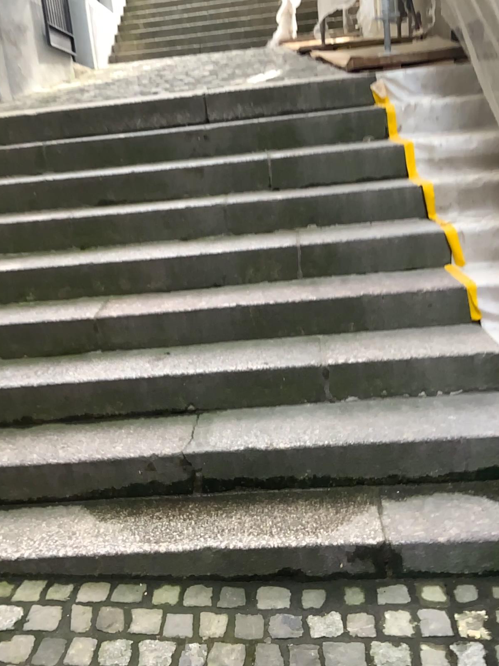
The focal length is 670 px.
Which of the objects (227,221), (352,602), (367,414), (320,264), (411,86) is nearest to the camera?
(352,602)

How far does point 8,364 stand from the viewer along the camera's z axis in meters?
2.74

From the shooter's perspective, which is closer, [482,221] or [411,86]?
[482,221]

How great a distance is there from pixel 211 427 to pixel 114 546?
53 cm

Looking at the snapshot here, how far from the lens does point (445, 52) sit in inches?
146

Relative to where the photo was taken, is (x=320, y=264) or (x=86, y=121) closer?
(x=320, y=264)

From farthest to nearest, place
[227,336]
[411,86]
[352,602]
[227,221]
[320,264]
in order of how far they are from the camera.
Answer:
[411,86]
[227,221]
[320,264]
[227,336]
[352,602]

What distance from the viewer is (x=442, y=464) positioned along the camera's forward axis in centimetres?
219

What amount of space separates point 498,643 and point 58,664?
114cm

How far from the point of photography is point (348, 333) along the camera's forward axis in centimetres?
265

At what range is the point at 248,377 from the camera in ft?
8.17

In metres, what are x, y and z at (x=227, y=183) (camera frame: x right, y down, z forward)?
(-0.12, -0.77, 3.44)

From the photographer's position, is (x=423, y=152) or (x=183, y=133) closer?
(x=423, y=152)

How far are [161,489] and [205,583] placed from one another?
39 cm

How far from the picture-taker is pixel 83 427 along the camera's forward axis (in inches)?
97.1

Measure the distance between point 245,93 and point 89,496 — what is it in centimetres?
245

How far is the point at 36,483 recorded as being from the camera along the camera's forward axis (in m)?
2.31

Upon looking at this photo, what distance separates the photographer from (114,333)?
2.76m

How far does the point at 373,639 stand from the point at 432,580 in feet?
0.93

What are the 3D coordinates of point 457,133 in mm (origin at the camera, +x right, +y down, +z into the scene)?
(1052, -1005, 3398)

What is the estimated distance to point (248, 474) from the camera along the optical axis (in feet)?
7.42

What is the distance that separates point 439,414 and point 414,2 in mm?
2817

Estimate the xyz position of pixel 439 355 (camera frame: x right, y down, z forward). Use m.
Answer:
(0.68, 0.08, 2.41)
